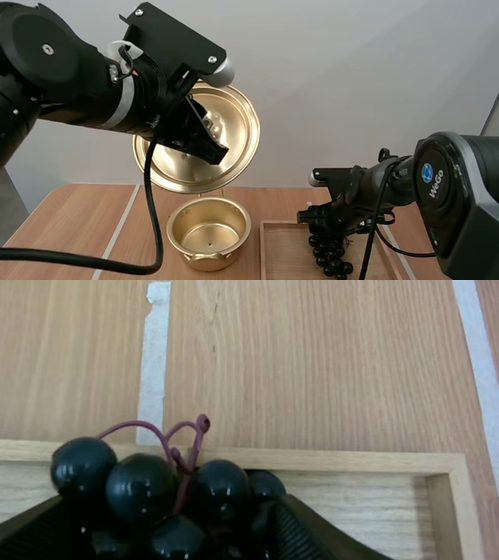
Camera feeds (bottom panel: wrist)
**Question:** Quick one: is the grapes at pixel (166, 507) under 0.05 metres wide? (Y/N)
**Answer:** Y

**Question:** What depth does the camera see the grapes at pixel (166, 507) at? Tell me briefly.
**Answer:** The depth is 0.099 metres.

